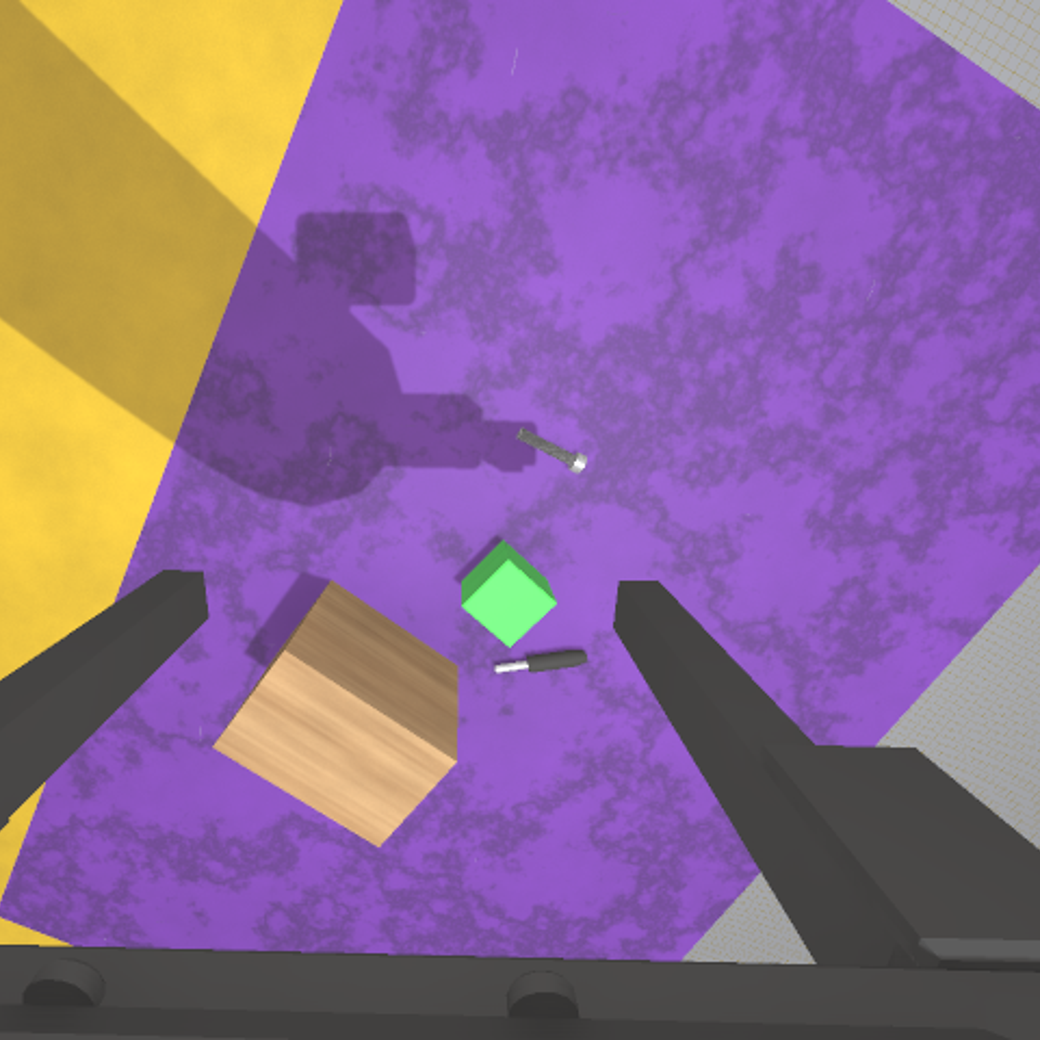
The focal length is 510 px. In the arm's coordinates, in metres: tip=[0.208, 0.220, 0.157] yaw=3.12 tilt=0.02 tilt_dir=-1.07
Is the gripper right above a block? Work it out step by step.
Block: at (349, 718)
Where the gripper would land: (438, 485)
Offset right in the picture ≈ -0.031 m
Offset up in the picture ≈ -0.082 m
Picture right, in the arm's axes = (cos(yaw), sin(yaw)) = (cos(3.12), sin(3.12)) = (-1.000, 0.022)
Picture up, in the arm's axes = (-sin(yaw), cos(yaw)) = (-0.022, -1.000)
Move = offset right * picture right + offset up * picture up = -0.031 * (-1.000, 0.022) + (-0.082) * (-0.022, -1.000) = (0.033, 0.081) m
New position = tip + move = (0.208, 0.220) + (0.033, 0.081) = (0.241, 0.301) m
Length of the move = sqrt(0.033^2 + 0.081^2) = 0.087 m
Lined up (within 0.02 m)? 0.087 >= 0.02, so no
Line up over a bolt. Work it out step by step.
Bolt: at (553, 451)
Where the gripper would land: (438, 485)
Offset right in the picture ≈ 0.056 m
Offset up in the picture ≈ 0.019 m
Picture right, in the arm's axes = (cos(yaw), sin(yaw)) = (cos(3.12), sin(3.12)) = (-1.000, 0.022)
Picture up, in the arm's axes = (-sin(yaw), cos(yaw)) = (-0.022, -1.000)
Move = offset right * picture right + offset up * picture up = 0.056 * (-1.000, 0.022) + 0.019 * (-0.022, -1.000) = (-0.056, -0.018) m
New position = tip + move = (0.208, 0.220) + (-0.056, -0.018) = (0.152, 0.202) m
Length of the move = sqrt((-0.056)^2 + (-0.018)^2) = 0.059 m
Lined up before moving (within 0.02 m)? 0.059 >= 0.02, so no
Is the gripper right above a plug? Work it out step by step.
Plug: at (547, 661)
Where the gripper would land: (438, 485)
Offset right in the picture ≈ 0.059 m
Offset up in the picture ≈ -0.092 m
Picture right, in the arm's axes = (cos(yaw), sin(yaw)) = (cos(3.12), sin(3.12)) = (-1.000, 0.022)
Picture up, in the arm's axes = (-sin(yaw), cos(yaw)) = (-0.022, -1.000)
Move = offset right * picture right + offset up * picture up = 0.059 * (-1.000, 0.022) + (-0.092) * (-0.022, -1.000) = (-0.057, 0.093) m
New position = tip + move = (0.208, 0.220) + (-0.057, 0.093) = (0.151, 0.313) m
Length of the move = sqrt((-0.057)^2 + 0.093^2) = 0.109 m
Lined up (within 0.02 m)? 0.109 >= 0.02, so no
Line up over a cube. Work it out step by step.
Cube: at (505, 594)
Where the gripper would land: (438, 485)
Offset right in the picture ≈ 0.033 m
Offset up in the picture ≈ -0.044 m
Picture right, in the arm's axes = (cos(yaw), sin(yaw)) = (cos(3.12), sin(3.12)) = (-1.000, 0.022)
Picture up, in the arm's axes = (-sin(yaw), cos(yaw)) = (-0.022, -1.000)
Move = offset right * picture right + offset up * picture up = 0.033 * (-1.000, 0.022) + (-0.044) * (-0.022, -1.000) = (-0.032, 0.045) m
New position = tip + move = (0.208, 0.220) + (-0.032, 0.045) = (0.176, 0.265) m
Length of the move = sqrt((-0.032)^2 + 0.045^2) = 0.055 m
Lined up before moving (within 0.02 m)? 0.055 >= 0.02, so no
